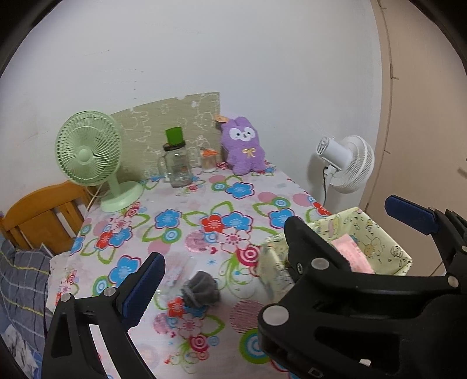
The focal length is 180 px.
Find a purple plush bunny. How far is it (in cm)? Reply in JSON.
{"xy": [244, 147], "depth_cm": 57.5}
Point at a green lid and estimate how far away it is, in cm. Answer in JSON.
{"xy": [174, 136], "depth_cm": 47.8}
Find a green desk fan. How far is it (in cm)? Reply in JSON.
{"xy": [90, 154], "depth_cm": 32.7}
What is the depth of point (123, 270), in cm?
29.9
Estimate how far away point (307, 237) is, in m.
0.082
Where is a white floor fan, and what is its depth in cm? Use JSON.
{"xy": [347, 166], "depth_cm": 67.3}
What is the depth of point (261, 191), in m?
0.507
